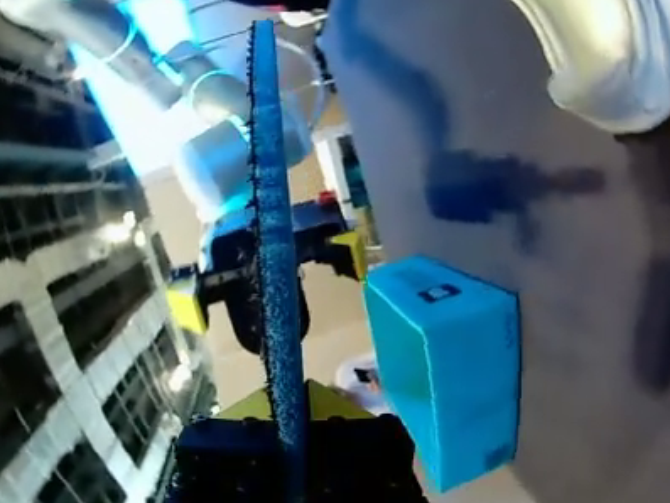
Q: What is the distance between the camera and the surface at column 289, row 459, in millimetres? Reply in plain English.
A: The surface at column 289, row 459 appears at a camera distance of 70 mm.
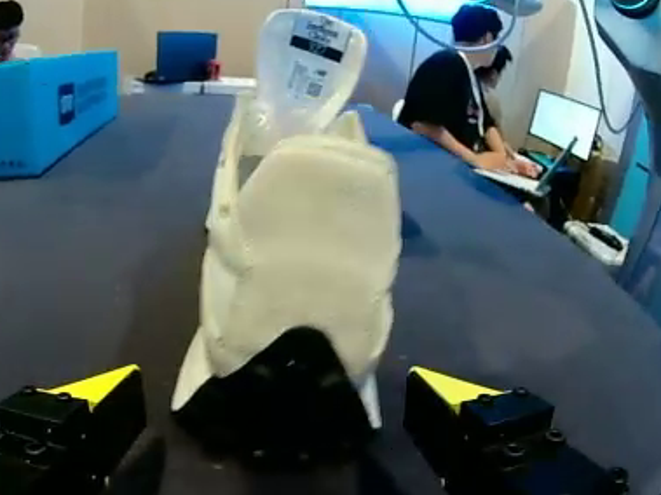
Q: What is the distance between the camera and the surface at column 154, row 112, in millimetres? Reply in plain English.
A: The surface at column 154, row 112 appears at a camera distance of 661 mm.
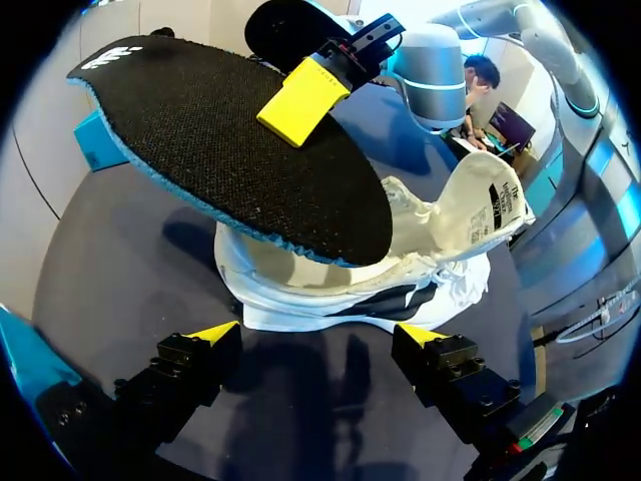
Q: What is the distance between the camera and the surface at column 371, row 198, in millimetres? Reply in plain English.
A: The surface at column 371, row 198 appears at a camera distance of 95 mm.
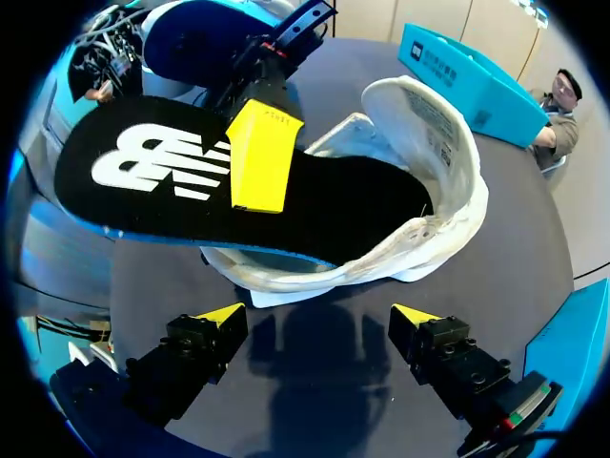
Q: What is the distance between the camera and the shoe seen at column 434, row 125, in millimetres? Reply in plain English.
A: The shoe seen at column 434, row 125 appears at a camera distance of 78 mm.
